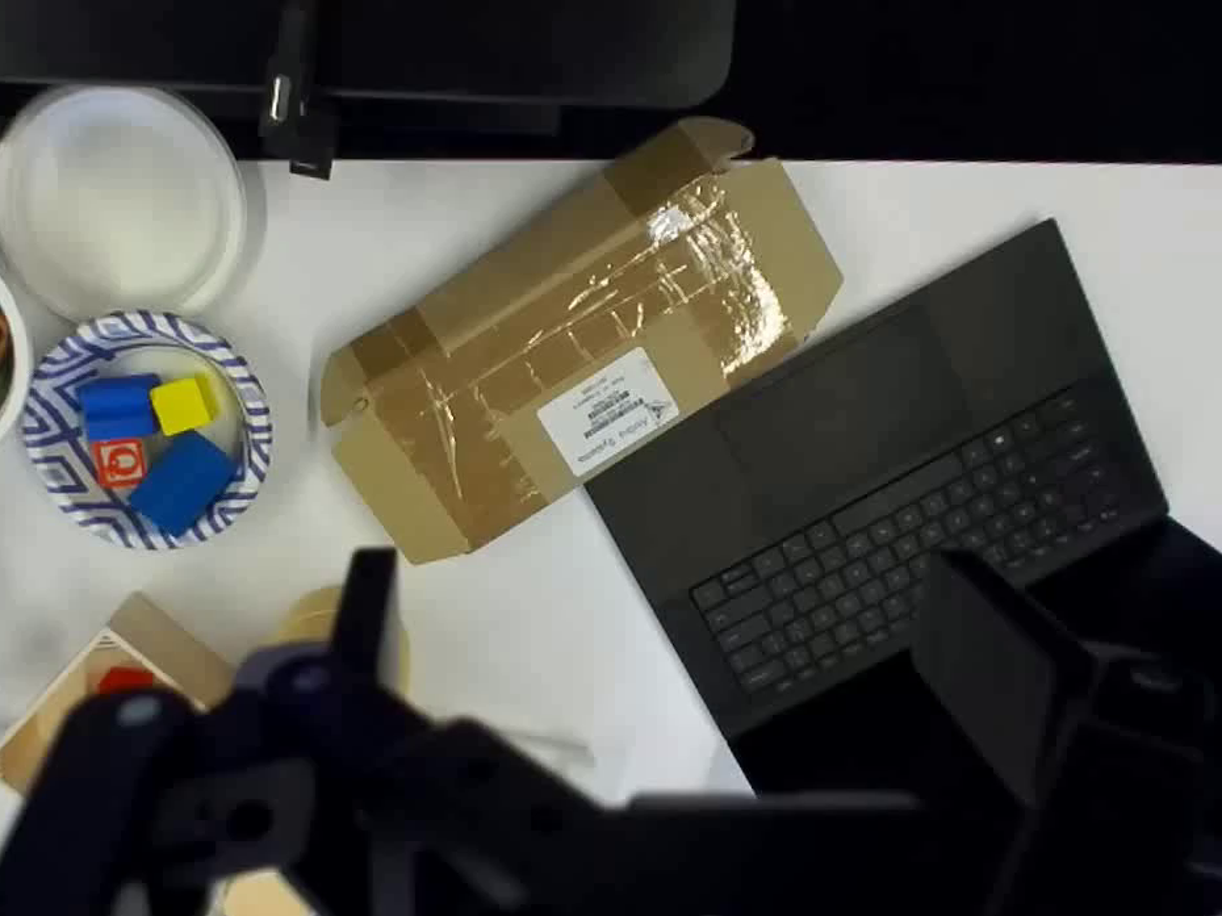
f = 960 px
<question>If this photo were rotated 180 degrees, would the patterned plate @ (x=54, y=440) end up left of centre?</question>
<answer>no</answer>
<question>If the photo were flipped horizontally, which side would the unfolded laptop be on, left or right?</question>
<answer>left</answer>
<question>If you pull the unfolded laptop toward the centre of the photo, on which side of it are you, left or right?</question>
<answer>left</answer>
